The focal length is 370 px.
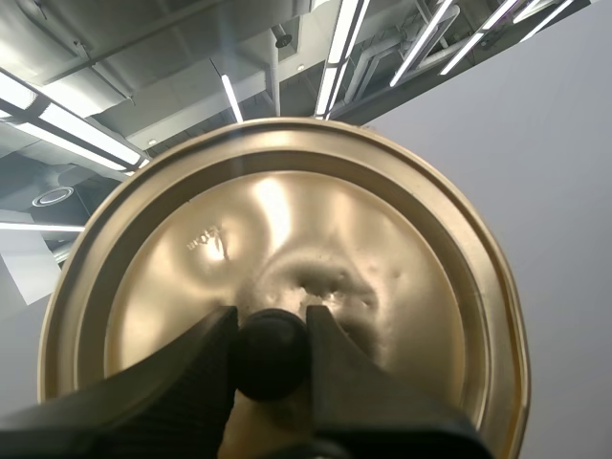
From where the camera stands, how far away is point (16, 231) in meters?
2.395

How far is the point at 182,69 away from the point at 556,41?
235.7cm

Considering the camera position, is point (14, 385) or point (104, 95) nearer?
point (14, 385)

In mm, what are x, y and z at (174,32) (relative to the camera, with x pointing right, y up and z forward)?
(-767, 1091, 2044)

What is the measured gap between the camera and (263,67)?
2.843 meters

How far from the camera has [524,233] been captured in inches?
17.90

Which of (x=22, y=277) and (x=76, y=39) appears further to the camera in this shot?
(x=22, y=277)

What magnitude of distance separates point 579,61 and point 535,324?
0.349 m

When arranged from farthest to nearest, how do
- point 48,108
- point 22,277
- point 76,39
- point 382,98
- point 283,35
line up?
point 382,98 → point 283,35 → point 22,277 → point 76,39 → point 48,108

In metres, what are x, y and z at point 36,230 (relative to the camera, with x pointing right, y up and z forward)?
(-1.916, -0.017, 2.555)

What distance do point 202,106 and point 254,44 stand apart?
794 millimetres

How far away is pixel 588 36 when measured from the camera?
0.490 metres

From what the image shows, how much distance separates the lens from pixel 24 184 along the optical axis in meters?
2.621

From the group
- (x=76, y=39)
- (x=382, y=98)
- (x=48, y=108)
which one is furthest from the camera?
(x=382, y=98)

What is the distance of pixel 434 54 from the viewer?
3611 mm

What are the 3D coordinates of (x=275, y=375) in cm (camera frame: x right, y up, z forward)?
(-1.2, -4.7, 11.9)

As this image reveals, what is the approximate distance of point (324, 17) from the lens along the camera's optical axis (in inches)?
106.29

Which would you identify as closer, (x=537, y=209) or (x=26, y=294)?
(x=537, y=209)

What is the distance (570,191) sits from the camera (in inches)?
18.20

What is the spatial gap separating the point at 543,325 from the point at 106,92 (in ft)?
8.627

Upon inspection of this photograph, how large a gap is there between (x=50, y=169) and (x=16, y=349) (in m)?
2.846

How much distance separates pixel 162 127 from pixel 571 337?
3.268 metres

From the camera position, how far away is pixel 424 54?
10.965ft
